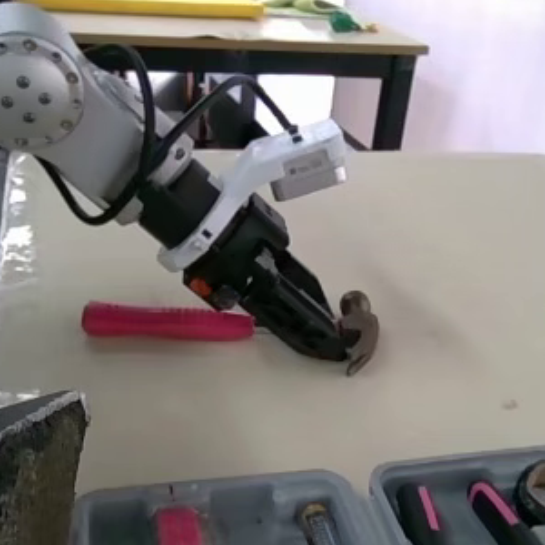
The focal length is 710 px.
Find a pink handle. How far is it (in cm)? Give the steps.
Location: (104, 320)
Endpoints: (82, 319), (253, 325)
Apparent size = sqrt((253 - 82)**2 + (325 - 319)**2) = 171 px
Actual size ~ 10.2 cm
Depth = focal length * actual size / apparent size = 710 * 10.2 / 171 = 42.4 cm
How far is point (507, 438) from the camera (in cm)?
37.4
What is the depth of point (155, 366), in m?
0.402
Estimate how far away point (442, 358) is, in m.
0.436
